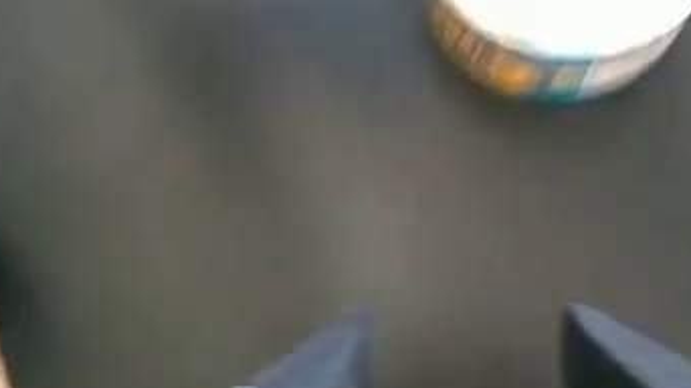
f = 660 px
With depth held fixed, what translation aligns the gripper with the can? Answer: 23 millimetres to the right, 42 millimetres up
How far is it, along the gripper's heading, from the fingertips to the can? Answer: 75 millimetres
